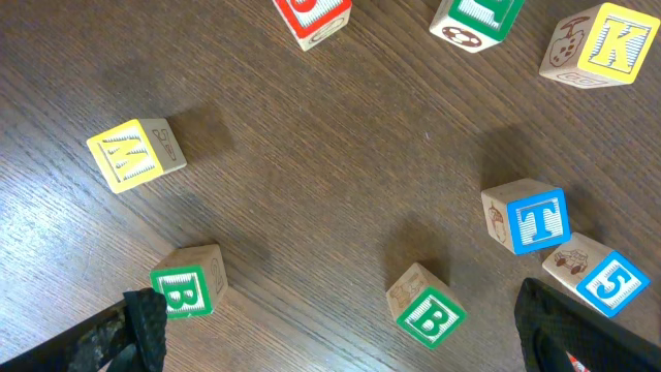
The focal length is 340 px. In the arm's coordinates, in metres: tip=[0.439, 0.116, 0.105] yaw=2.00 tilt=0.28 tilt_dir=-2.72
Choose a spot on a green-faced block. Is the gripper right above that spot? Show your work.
Green-faced block: pixel (428, 311)
Spot straight below the gripper: (328, 209)
Error right in the picture ≈ 0.057 m
Error up in the picture ≈ -0.051 m
Picture right, in the arm's axes = (cos(yaw), sin(yaw)) = (cos(2.00), sin(2.00)) = (-0.416, 0.909)
Picture up, in the arm's axes = (-sin(yaw), cos(yaw)) = (-0.909, -0.416)
Move = error right × picture right + error up × picture up = 0.057 × (-0.416, 0.909) + (-0.051) × (-0.909, -0.416) = (0.023, 0.073) m
Goal = tip + move = (0.439, 0.116) + (0.023, 0.073) = (0.462, 0.189) m
Length of the move = √(0.023² + 0.073²) = 0.077 m
Lined up (within 0.02 m)? 0.077 ≥ 0.02, so no
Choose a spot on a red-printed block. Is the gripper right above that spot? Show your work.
Red-printed block: pixel (315, 17)
Spot straight below the gripper: (328, 209)
Error right in the picture ≈ -0.007 m
Error up in the picture ≈ 0.100 m
Picture right, in the arm's axes = (cos(yaw), sin(yaw)) = (cos(2.00), sin(2.00)) = (-0.416, 0.909)
Picture up, in the arm's axes = (-sin(yaw), cos(yaw)) = (-0.909, -0.416)
Move = error right × picture right + error up × picture up = -0.007 × (-0.416, 0.909) + 0.100 × (-0.909, -0.416) = (-0.088, -0.048) m
Goal = tip + move = (0.439, 0.116) + (-0.088, -0.048) = (0.351, 0.068) m
Length of the move = √((-0.088)² + (-0.048)²) = 0.100 m
Lined up (within 0.02 m)? 0.100 ≥ 0.02, so no
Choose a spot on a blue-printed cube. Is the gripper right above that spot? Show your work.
Blue-printed cube: pixel (524, 205)
Spot straight below the gripper: (328, 209)
Error right in the picture ≈ 0.102 m
Error up in the picture ≈ 0.011 m
Picture right, in the arm's axes = (cos(yaw), sin(yaw)) = (cos(2.00), sin(2.00)) = (-0.416, 0.909)
Picture up, in the arm's axes = (-sin(yaw), cos(yaw)) = (-0.909, -0.416)
Move = error right × picture right + error up × picture up = 0.102 × (-0.416, 0.909) + 0.011 × (-0.909, -0.416) = (-0.052, 0.088) m
Goal = tip + move = (0.439, 0.116) + (-0.052, 0.088) = (0.387, 0.204) m
Length of the move = √((-0.052)² + 0.088²) = 0.102 m
Lined up (within 0.02 m)? 0.102 ≥ 0.02, so no
